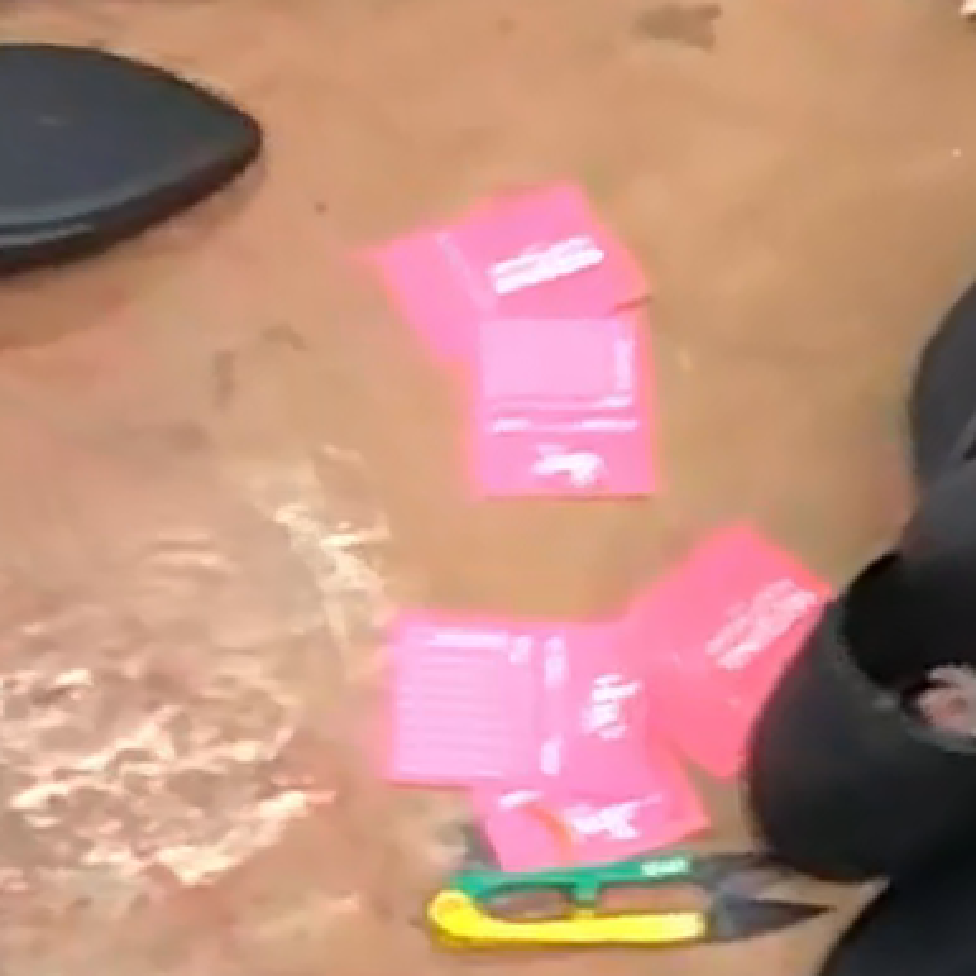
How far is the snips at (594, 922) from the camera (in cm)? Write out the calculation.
Edges: (425, 905), (831, 905)
True size ≈ 10.9 cm
Size in the image = 831 - 425 = 406 px
Focal length ≈ 1970 px
Distance from the camera = focal length × true size / size in the image = 1970 × 10.9 / 406 = 52.9 cm
